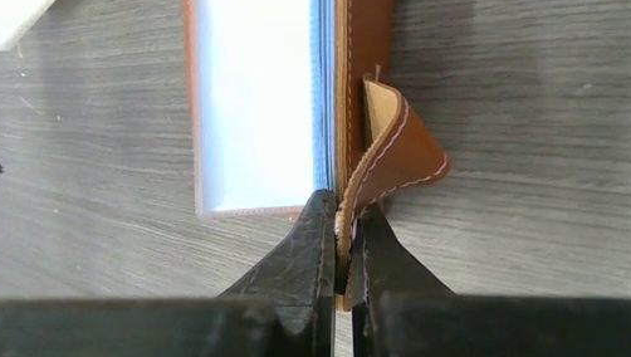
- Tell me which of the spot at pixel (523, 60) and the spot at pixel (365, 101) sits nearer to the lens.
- the spot at pixel (365, 101)
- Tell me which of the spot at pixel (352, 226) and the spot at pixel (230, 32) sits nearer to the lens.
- the spot at pixel (352, 226)
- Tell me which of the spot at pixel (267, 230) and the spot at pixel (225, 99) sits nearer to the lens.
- the spot at pixel (225, 99)
